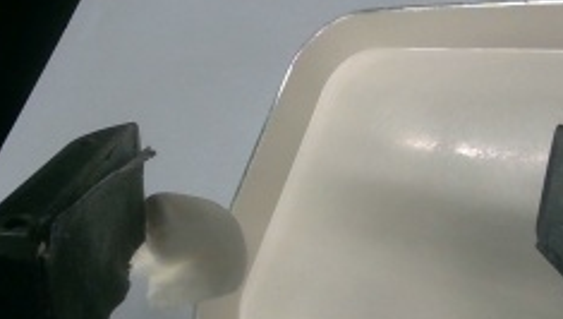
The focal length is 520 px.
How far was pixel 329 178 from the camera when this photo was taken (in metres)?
0.212

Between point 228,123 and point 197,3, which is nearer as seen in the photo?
point 228,123

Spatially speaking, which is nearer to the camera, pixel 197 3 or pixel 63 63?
pixel 197 3

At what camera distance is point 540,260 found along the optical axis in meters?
0.151

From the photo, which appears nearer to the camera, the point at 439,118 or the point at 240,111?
the point at 439,118

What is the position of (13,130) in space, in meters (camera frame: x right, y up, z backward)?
(-0.234, 0.025, -0.456)

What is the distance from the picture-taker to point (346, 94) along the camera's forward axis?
0.223 m

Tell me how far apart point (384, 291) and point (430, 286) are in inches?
0.64

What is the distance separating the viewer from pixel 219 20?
1.039 feet

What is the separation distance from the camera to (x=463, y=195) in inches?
6.84

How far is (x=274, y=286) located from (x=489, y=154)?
9.6 cm

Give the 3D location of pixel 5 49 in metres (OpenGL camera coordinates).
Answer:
(-0.411, 0.165, -0.770)

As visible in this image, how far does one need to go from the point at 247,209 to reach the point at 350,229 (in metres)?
0.045

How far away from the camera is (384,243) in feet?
0.608

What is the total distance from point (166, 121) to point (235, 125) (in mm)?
62

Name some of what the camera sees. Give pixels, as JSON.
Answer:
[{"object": "marshmallow", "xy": [195, 245]}]

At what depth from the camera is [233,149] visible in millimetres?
260

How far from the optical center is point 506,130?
0.565 ft
